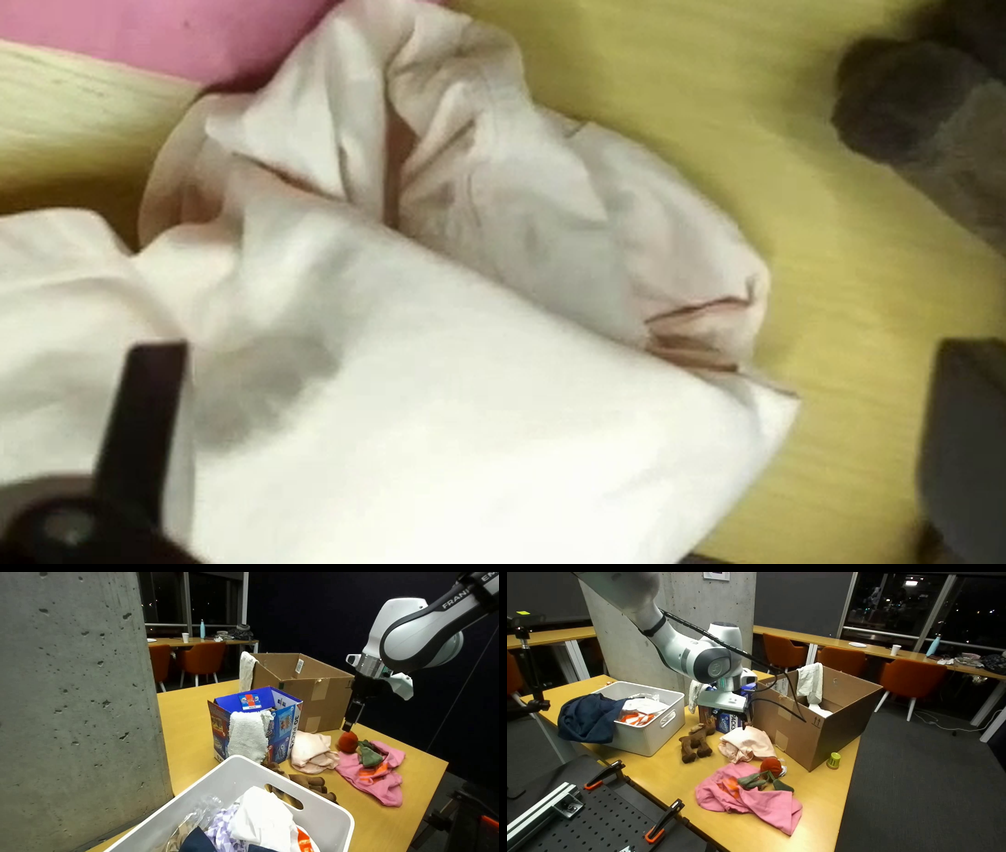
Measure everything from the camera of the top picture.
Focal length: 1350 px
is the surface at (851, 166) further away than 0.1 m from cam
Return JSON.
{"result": true}
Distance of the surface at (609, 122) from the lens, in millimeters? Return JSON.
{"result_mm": 347}
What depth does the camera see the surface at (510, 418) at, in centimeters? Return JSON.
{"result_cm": 30.6}
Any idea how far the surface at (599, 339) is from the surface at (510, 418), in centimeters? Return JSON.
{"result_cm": 2.7}
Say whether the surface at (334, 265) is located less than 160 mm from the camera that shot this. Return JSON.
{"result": false}
